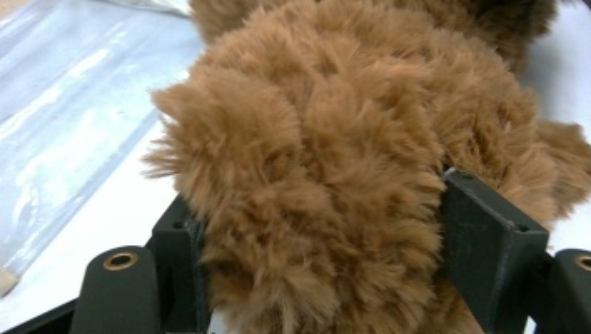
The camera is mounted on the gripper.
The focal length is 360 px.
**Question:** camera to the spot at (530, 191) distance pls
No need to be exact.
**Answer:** approx. 4 inches

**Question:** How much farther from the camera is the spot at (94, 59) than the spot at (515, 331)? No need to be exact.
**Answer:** approx. 9 inches

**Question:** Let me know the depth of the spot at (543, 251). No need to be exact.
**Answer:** approx. 3 inches

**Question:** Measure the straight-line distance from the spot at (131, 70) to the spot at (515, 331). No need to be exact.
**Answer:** approx. 11 inches

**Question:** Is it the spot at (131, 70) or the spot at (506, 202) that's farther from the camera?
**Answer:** the spot at (131, 70)

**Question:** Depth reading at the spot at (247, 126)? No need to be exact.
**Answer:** approx. 3 inches

